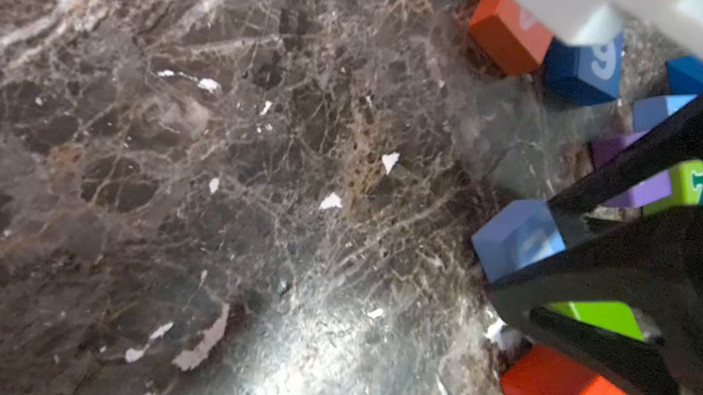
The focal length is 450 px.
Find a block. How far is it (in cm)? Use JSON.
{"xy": [506, 30], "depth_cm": 16.9}
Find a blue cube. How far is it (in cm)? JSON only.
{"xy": [519, 236], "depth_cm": 16.1}
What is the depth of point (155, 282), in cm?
12.7
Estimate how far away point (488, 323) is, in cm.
17.5
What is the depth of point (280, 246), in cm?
14.3
